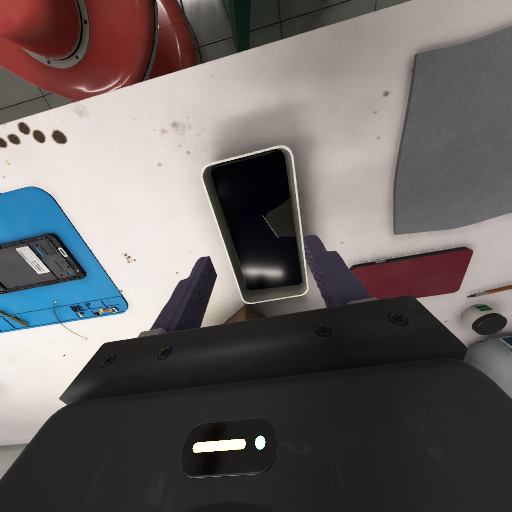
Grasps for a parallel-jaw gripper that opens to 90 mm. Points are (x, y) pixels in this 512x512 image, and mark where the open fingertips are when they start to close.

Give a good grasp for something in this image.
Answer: [[458, 326], [498, 303]]

